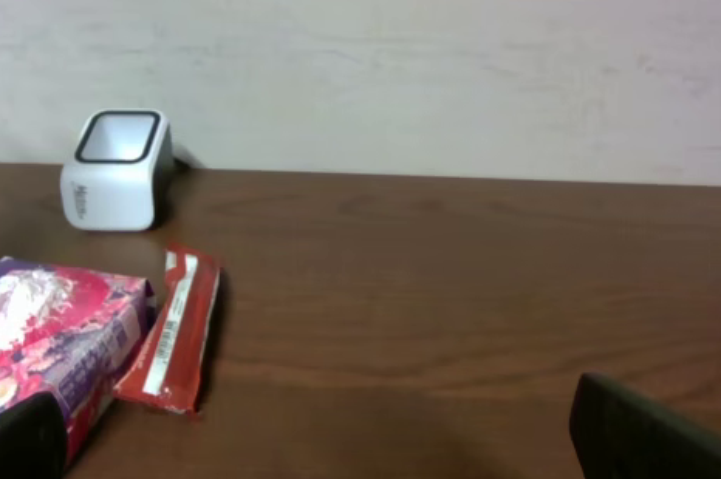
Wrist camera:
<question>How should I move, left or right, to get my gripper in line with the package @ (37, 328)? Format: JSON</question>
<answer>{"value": "left"}</answer>
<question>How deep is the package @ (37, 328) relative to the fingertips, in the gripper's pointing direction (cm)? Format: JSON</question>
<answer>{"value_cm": 16.4}</answer>
